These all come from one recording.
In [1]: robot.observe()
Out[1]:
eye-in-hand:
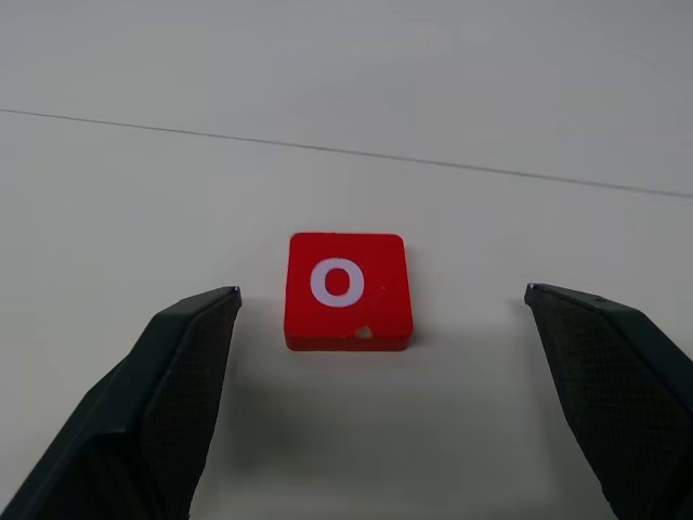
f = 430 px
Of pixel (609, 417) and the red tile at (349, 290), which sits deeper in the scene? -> the red tile at (349, 290)
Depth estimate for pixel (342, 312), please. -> ~0.105 m
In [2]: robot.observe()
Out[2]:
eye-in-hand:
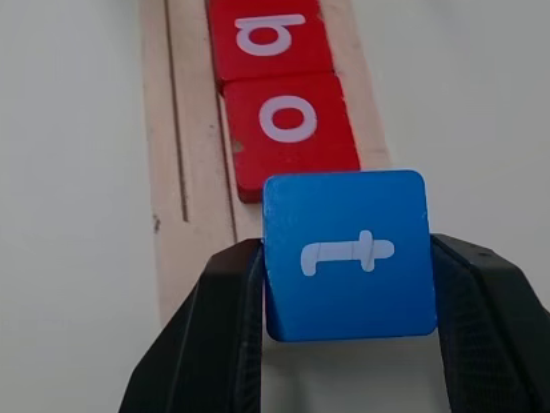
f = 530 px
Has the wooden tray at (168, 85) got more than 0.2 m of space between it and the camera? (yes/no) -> no
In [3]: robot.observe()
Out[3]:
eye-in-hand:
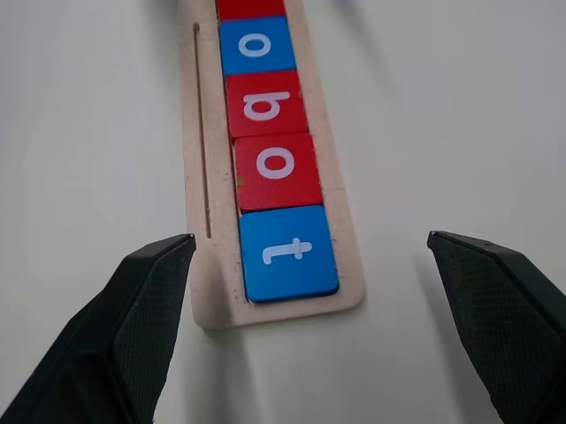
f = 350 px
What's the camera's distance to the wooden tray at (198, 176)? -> ~0.131 m
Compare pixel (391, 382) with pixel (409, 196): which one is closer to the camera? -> pixel (391, 382)
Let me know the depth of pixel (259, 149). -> ~0.131 m
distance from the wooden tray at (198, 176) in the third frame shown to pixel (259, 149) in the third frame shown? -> ~0.025 m
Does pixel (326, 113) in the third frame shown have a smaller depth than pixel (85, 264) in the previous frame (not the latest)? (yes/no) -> no
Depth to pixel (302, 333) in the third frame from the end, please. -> ~0.102 m
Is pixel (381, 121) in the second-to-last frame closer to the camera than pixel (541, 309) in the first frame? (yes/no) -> no
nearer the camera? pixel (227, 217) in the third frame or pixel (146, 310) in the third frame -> pixel (146, 310) in the third frame
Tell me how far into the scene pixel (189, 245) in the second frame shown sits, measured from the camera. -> ~0.120 m
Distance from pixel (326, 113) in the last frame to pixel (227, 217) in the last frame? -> ~0.060 m
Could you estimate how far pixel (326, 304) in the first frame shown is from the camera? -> ~0.106 m
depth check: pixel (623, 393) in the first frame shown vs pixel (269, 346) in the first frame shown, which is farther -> pixel (269, 346) in the first frame shown
